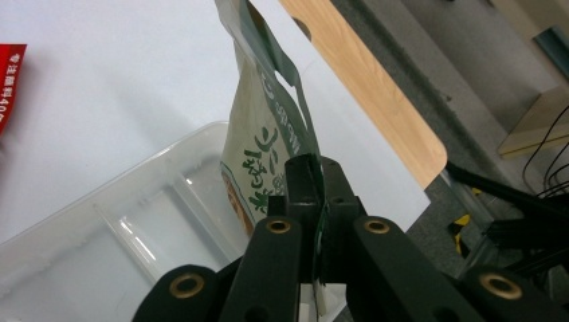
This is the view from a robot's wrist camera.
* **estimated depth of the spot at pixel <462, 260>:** 109.8 centimeters.
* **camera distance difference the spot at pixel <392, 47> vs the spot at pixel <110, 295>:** 106.6 centimeters.
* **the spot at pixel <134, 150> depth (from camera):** 24.1 centimeters.
